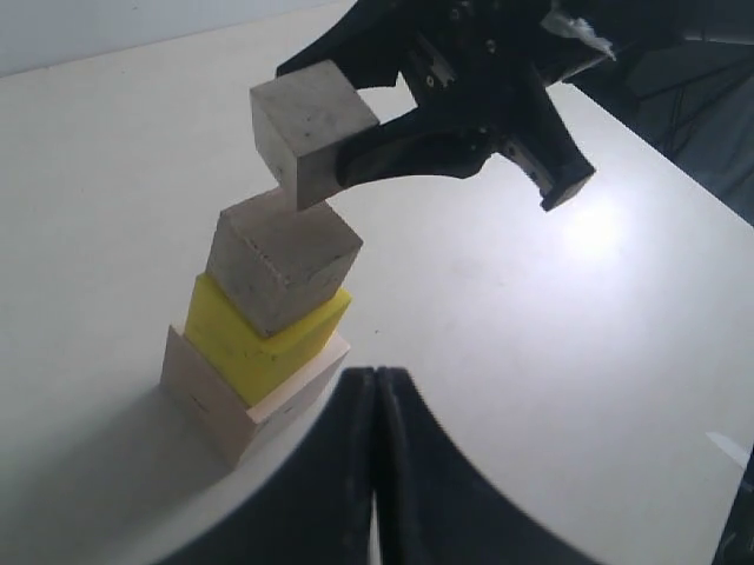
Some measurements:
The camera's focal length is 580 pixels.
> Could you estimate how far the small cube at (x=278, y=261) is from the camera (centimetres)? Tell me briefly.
It's 25.9 cm away.
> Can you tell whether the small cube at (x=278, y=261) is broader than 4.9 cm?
Yes.
